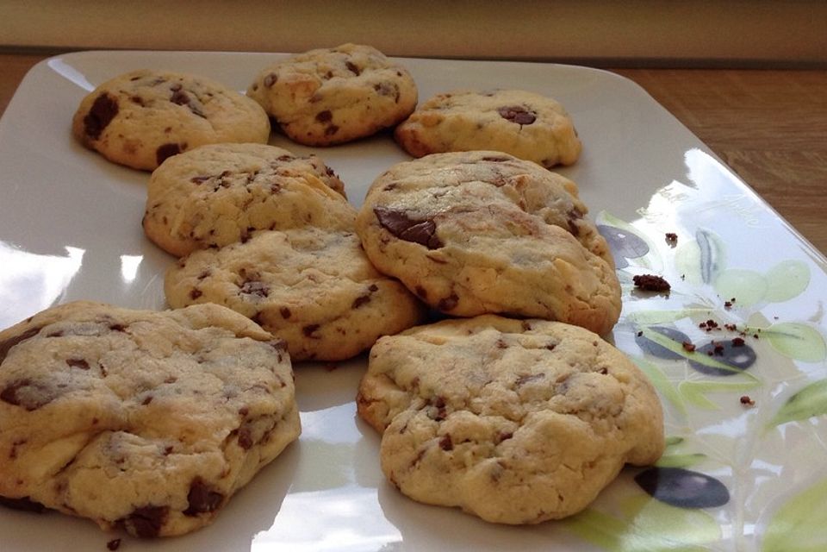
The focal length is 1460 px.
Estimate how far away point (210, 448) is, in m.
0.37
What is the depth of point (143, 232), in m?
0.48
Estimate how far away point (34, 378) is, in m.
0.37
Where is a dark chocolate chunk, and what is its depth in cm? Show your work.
Position in the image: (408, 227)
Edge pixels: (373, 210), (442, 243)
Apparent span = √((442 − 373)² + (243 − 210)²) = 76 px
Actual span ≈ 2.3 cm
Depth = focal length × actual span ÷ apparent span = 1460 × 2.3 ÷ 76 = 44.2 cm
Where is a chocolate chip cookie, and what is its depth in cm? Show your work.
Position in the image: (506, 416)
Edge pixels: (357, 403), (662, 429)
Apparent span = √((662 − 357)² + (429 − 403)²) = 306 px
Actual span ≈ 8.1 cm
Depth = focal length × actual span ÷ apparent span = 1460 × 8.1 ÷ 306 = 38.6 cm
